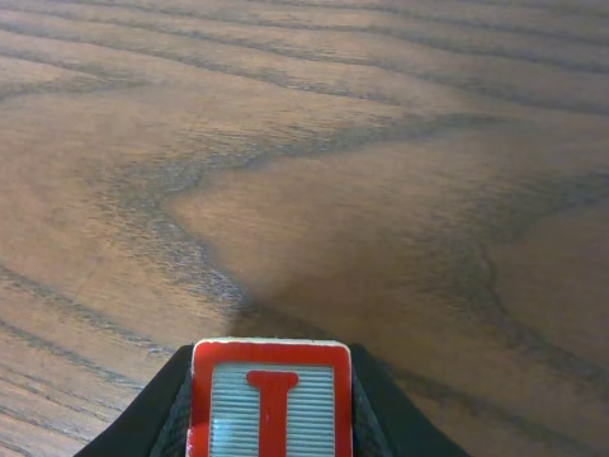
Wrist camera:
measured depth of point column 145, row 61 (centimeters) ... 13.5
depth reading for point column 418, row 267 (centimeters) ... 11.1
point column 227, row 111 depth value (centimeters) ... 12.7
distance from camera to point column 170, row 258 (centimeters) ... 11.7
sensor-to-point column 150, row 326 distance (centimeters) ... 11.2
